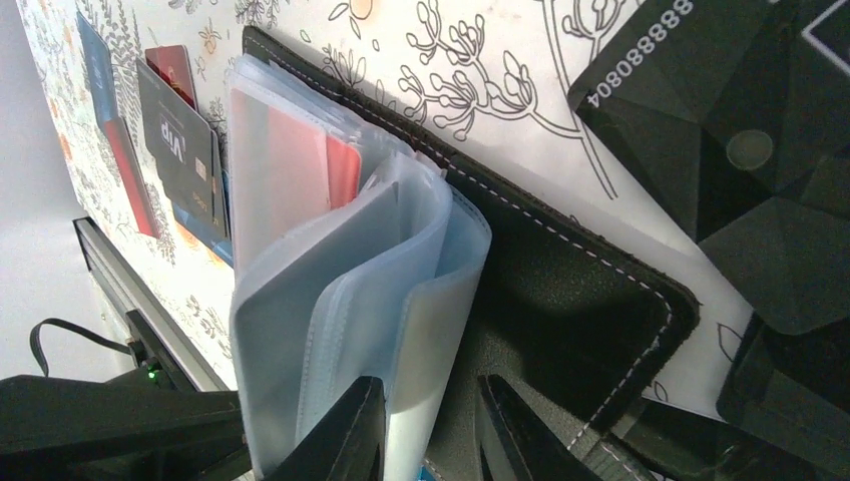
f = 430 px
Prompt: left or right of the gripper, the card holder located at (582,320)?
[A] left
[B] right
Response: B

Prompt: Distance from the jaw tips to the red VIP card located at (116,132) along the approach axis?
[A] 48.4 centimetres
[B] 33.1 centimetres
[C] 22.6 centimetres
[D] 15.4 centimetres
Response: C

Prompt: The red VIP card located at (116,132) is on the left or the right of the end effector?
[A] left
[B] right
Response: A

